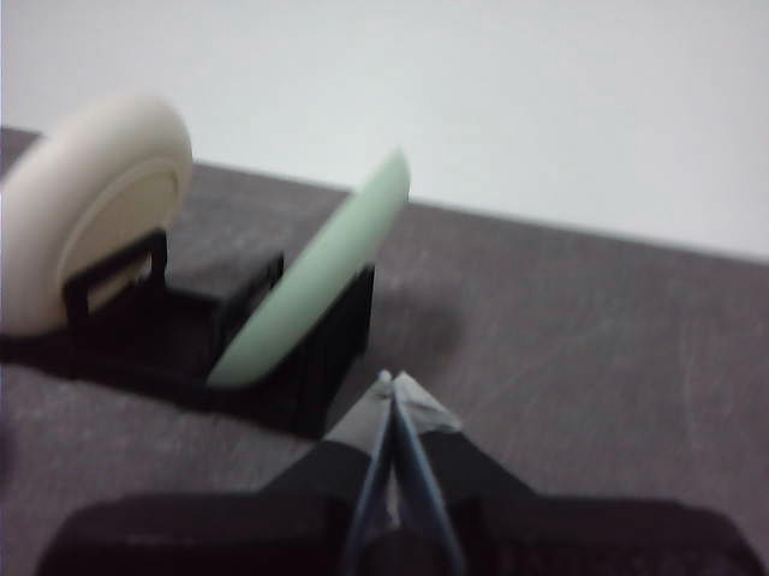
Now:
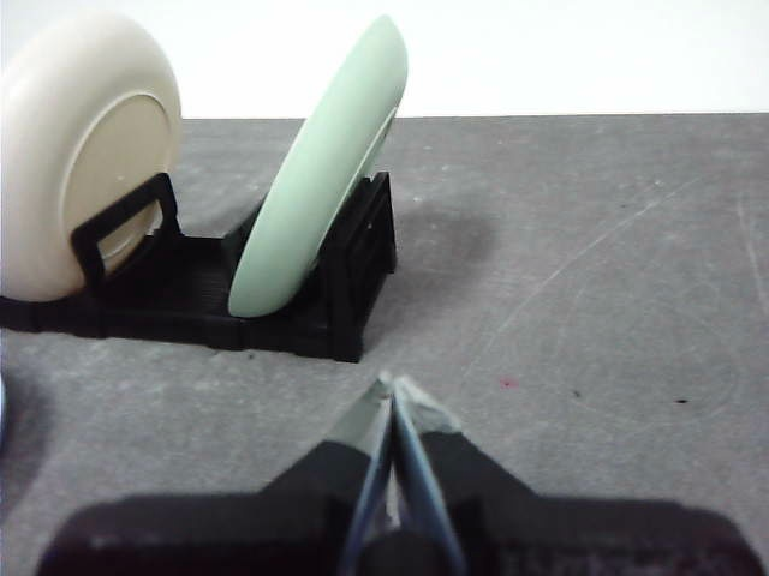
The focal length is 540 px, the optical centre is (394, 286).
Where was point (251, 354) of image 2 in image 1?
[216, 419]
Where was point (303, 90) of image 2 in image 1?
[301, 156]
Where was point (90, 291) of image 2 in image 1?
[69, 332]
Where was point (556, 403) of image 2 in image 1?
hidden
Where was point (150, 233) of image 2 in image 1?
[136, 280]
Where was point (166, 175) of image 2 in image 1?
[164, 233]
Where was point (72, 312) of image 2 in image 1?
[47, 351]
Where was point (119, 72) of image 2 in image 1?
[144, 141]
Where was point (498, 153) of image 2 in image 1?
[474, 248]
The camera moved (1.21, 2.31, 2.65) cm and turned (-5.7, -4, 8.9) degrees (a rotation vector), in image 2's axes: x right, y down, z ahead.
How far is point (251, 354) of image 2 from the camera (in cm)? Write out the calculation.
Match in image 1: (216, 419)
Lens distortion: small
Without the rotation = (216, 419) rotated by (5.7, 4, -8.9) degrees = (278, 383)
Parallax in y = 383 - 354 = 29 px
Pixels from centre = 383 - 286 = 97 px
Depth = (focal length × move down - pixels from centre × move ahead) / parallax = (540 × 2.31 - 97 × 2.65) / 29 = (1247.4 - 257.05) / 29 = 990.35 / 29 = 34.1 cm
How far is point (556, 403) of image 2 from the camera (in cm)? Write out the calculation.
Match in image 1: hidden, so can't triangulate
Depth by eye ≈ 28.8 cm
